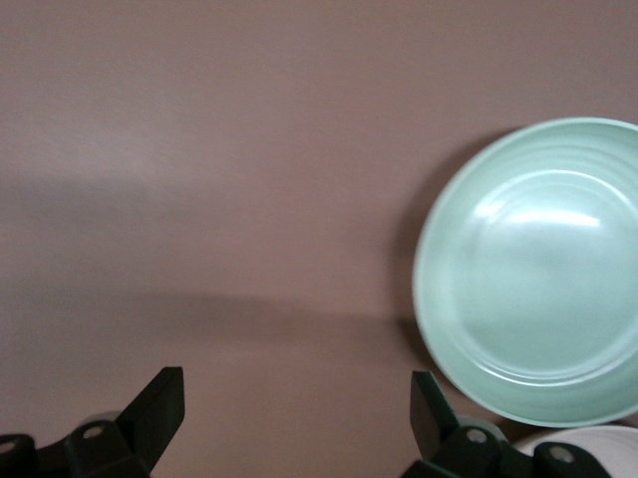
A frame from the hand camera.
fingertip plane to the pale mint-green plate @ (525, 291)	100 mm
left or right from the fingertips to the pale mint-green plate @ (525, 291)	right
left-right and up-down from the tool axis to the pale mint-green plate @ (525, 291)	right: 149 mm, up: 21 mm
